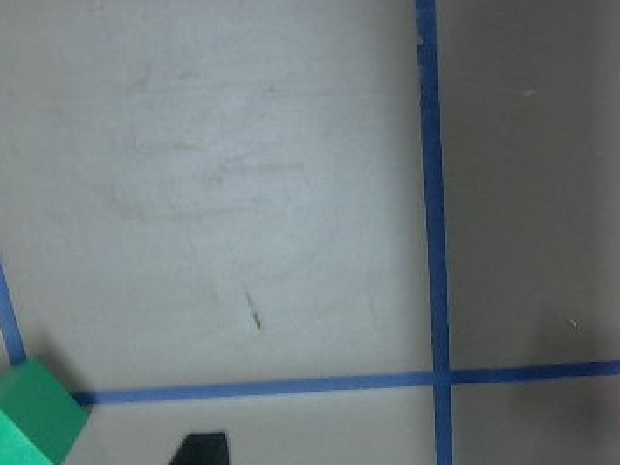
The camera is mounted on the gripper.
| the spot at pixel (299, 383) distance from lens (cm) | 48.7 |
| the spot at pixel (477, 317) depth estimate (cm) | 45.6 |
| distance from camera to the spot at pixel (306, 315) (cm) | 46.9 |
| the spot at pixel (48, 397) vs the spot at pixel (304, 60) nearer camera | spot at pixel (304, 60) |
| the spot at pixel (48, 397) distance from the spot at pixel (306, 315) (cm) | 15.5 |
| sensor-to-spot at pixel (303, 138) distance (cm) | 42.8 |
